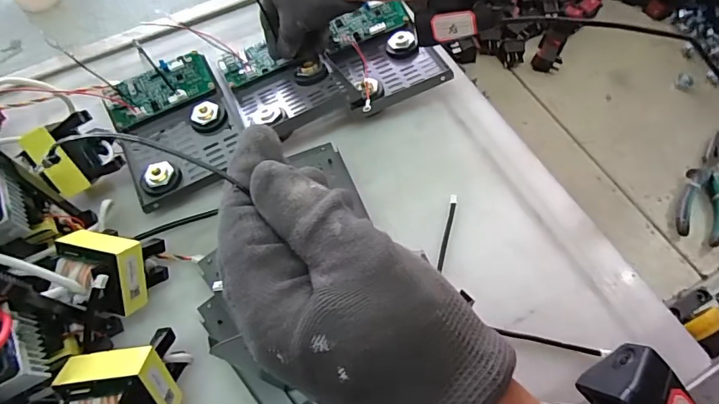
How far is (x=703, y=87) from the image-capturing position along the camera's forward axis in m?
0.634

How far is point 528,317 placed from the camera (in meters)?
0.403

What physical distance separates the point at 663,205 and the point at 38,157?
0.655 meters

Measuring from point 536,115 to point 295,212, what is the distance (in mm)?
516

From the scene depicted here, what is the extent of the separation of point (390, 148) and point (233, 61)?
0.201m

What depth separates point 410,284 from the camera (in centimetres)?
14.6

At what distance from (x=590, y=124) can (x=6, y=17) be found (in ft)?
2.533

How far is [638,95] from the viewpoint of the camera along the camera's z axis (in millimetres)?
626

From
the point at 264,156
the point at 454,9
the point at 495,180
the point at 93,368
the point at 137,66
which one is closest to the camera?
the point at 264,156

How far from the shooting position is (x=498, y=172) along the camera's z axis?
0.468 m

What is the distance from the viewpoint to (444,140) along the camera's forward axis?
490mm

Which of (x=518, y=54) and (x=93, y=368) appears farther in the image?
(x=518, y=54)

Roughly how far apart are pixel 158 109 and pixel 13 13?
11.96 inches

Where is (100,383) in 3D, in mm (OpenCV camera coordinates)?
(-173, 122, 312)

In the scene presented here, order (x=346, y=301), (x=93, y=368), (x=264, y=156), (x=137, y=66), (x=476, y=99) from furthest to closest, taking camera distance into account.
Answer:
1. (x=137, y=66)
2. (x=476, y=99)
3. (x=93, y=368)
4. (x=264, y=156)
5. (x=346, y=301)

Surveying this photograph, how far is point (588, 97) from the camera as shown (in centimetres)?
61.8

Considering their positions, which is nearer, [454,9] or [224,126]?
[454,9]

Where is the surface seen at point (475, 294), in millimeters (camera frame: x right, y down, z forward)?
(105, 83, 411)

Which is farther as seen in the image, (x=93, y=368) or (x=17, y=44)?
(x=17, y=44)

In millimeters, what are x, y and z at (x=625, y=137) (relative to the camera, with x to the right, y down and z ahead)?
(344, -83, 586)

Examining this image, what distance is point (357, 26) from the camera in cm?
54.5

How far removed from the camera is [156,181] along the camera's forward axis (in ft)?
1.475

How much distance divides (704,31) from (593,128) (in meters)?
0.261
